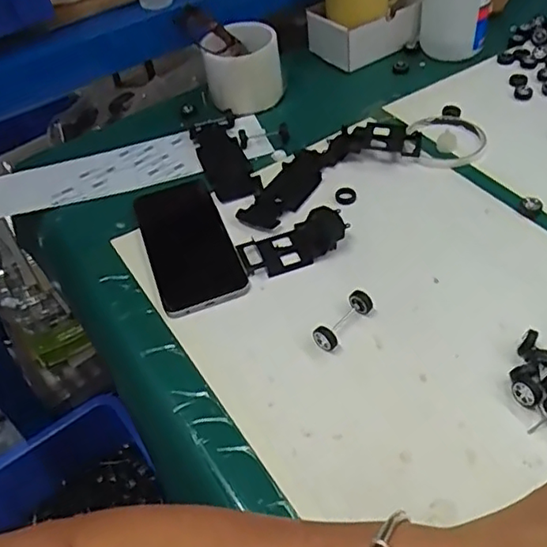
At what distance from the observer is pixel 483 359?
0.432 metres

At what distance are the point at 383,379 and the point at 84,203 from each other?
360 millimetres

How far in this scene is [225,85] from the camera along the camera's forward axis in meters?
0.645

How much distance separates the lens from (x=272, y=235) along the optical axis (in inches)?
21.38

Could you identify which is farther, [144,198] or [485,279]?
[144,198]

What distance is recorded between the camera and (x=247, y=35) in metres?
0.650

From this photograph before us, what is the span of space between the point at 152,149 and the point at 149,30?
136 mm

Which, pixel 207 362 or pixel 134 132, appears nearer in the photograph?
pixel 207 362

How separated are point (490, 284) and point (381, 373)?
0.124 m

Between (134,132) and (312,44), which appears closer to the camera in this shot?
(134,132)

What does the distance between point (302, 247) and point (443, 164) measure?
0.176 meters

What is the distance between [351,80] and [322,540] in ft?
1.828

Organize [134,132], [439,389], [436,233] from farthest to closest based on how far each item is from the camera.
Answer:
1. [134,132]
2. [436,233]
3. [439,389]

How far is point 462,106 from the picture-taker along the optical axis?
0.643m

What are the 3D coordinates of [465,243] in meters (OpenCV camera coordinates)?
(0.166, -0.026, 0.510)

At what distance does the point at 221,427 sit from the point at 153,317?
0.122m

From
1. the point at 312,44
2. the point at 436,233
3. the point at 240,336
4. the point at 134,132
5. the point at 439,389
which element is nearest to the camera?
the point at 439,389

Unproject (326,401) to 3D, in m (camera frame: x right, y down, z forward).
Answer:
(0.038, 0.092, 0.425)

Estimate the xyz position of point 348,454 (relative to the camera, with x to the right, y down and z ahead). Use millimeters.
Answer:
(50, 121, 397)

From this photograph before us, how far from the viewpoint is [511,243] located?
0.506 m

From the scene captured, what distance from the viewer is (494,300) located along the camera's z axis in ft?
1.532

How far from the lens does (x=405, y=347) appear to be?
450 mm

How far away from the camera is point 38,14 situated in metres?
0.620
